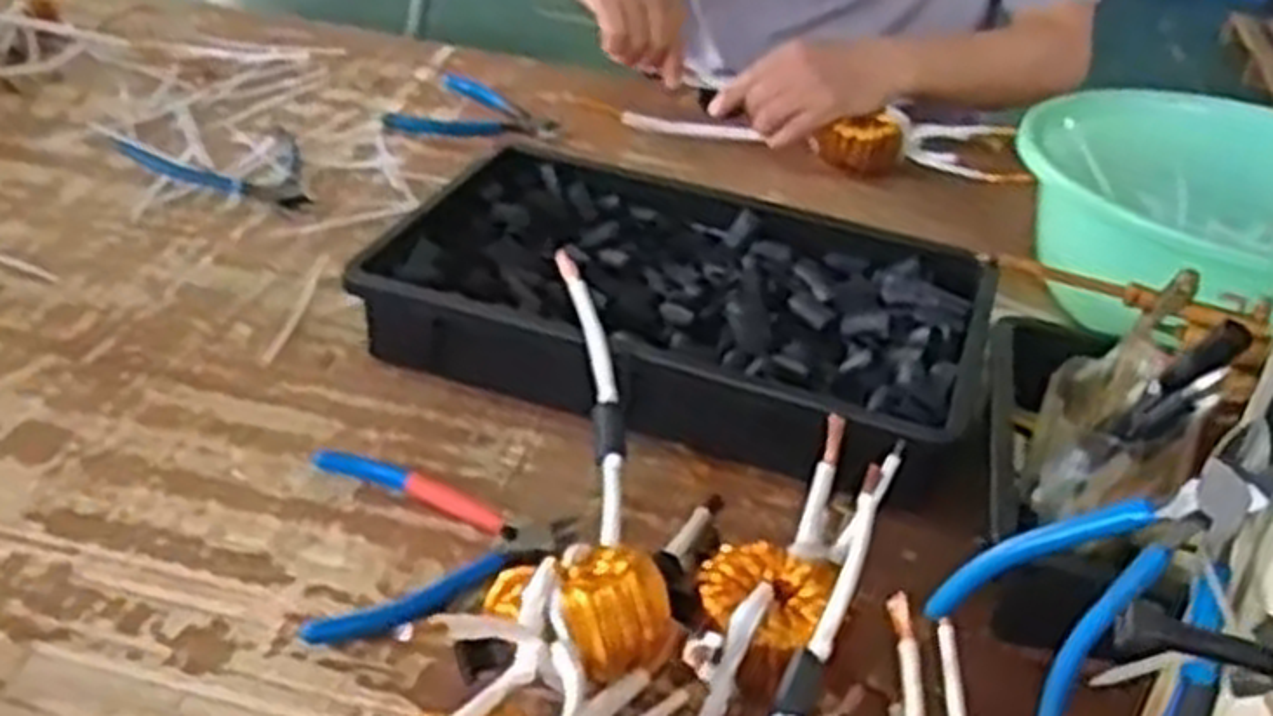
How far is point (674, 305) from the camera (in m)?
0.786
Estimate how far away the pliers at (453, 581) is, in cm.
64.4
